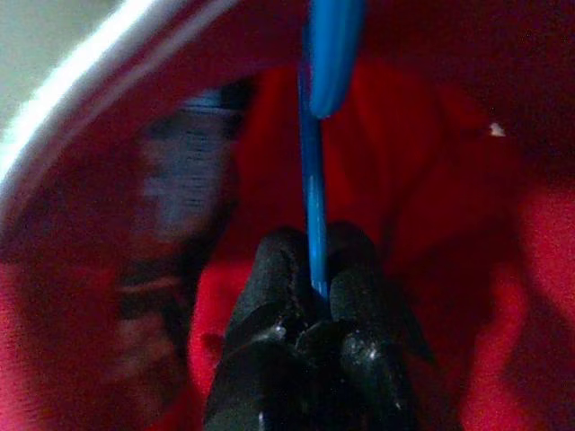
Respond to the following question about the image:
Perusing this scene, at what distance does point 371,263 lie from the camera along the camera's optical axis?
76mm

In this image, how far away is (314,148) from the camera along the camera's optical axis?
74 mm

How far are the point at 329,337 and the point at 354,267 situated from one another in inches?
0.65

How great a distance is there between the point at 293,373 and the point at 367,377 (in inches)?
0.46

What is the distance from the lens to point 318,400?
0.06 m

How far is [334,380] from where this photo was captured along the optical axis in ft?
0.20

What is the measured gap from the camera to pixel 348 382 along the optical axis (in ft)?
0.19

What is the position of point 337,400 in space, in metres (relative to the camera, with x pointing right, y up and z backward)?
(0.008, -0.031, -0.058)

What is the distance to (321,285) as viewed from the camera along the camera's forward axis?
7.2 cm

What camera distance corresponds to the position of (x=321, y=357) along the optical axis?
0.198 feet

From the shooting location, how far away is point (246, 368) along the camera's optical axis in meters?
0.06

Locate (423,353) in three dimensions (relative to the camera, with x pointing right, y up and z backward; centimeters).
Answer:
(2.3, -2.4, -6.2)

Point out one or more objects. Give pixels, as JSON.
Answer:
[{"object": "blue hanger", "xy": [314, 180]}]
